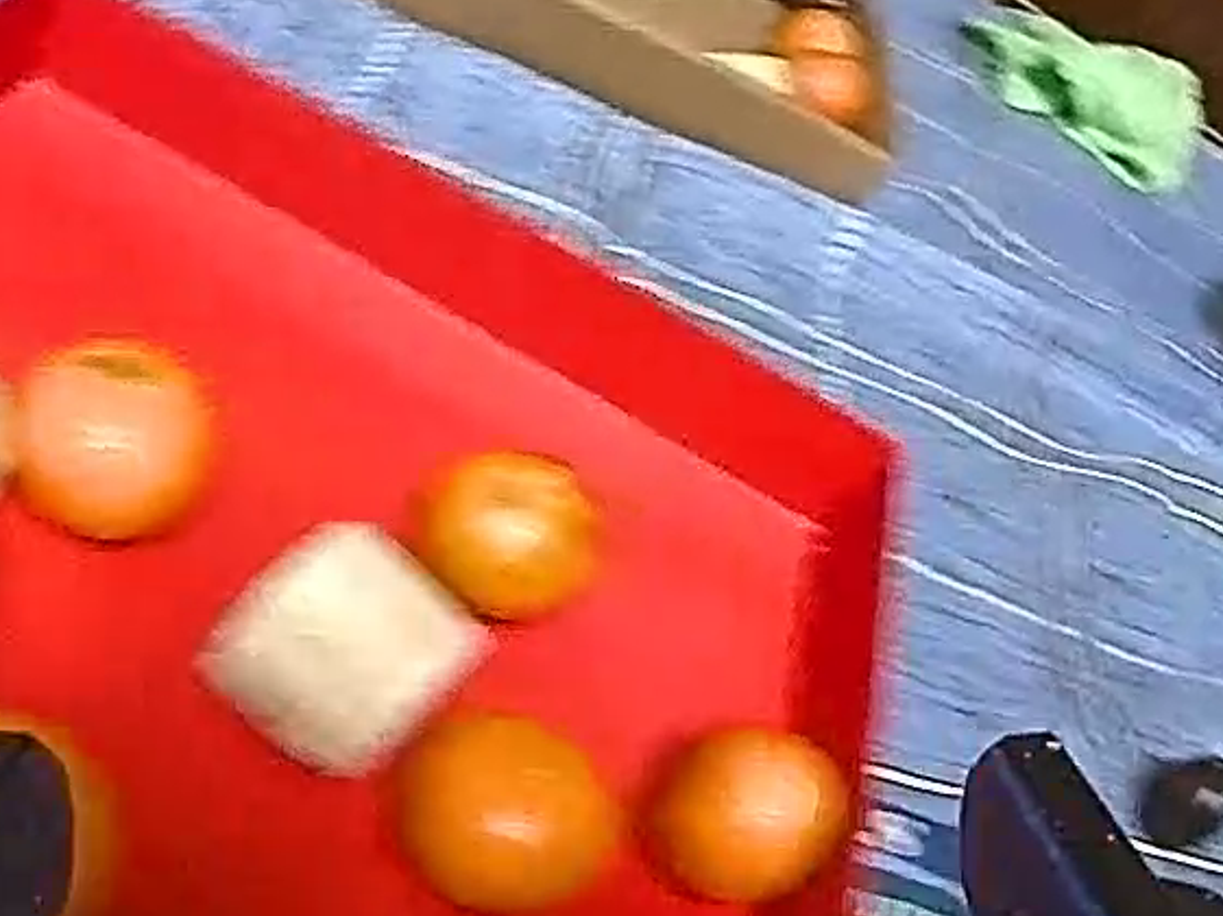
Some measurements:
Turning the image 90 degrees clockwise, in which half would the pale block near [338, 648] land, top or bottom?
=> Top.
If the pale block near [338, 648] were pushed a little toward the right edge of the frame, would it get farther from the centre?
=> No.
